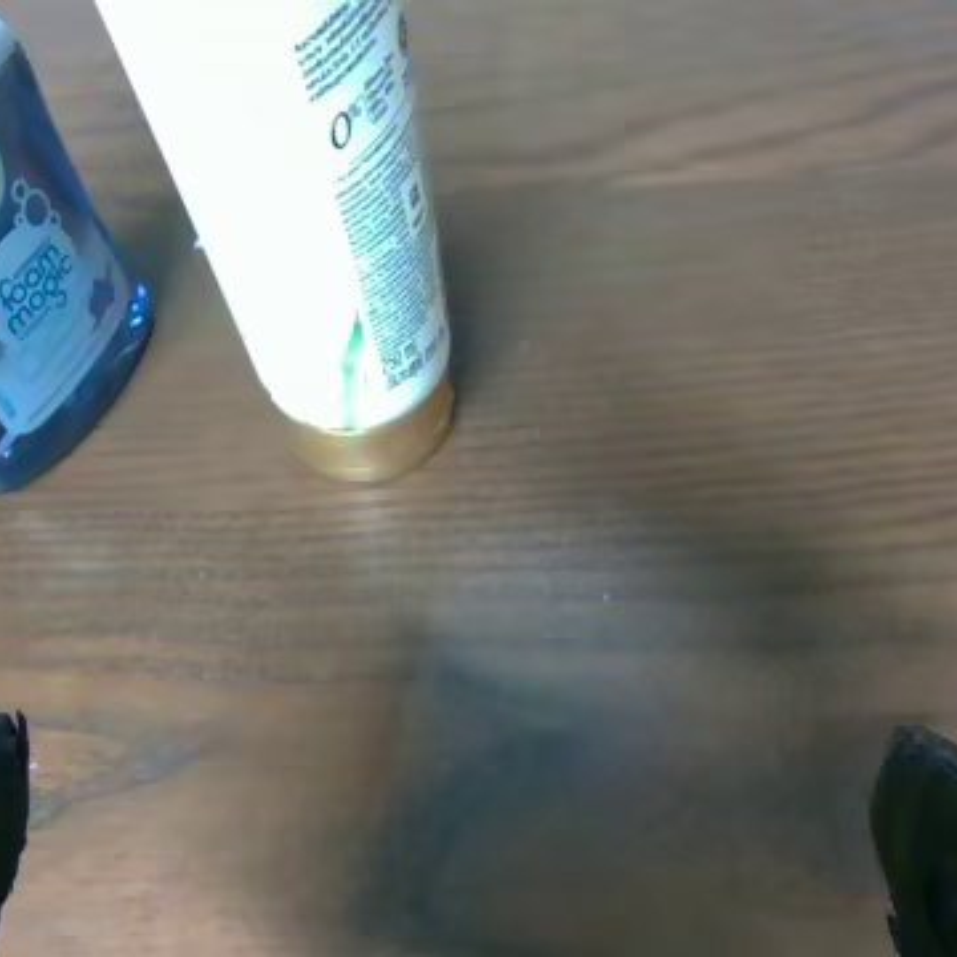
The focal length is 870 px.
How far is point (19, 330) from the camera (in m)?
0.211
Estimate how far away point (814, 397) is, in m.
0.239
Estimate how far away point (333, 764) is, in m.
0.194
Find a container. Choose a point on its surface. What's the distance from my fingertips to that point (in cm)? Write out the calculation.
Where the fingertips would meet: pixel (444, 791), depth ≈ 9.5 cm
Container: pixel (275, 78), depth ≈ 13.0 cm
Ahead = object depth − fingertip depth = 13.0 − 9.5 = 3.5 cm
Right of the fingertips ≈ -2.6 cm
Down from the fingertips ≈ -9.5 cm
Distance = √(ahead² + right² + down²) = √(3.5² + (-2.6)² + (-9.5)²) = 10.5 cm
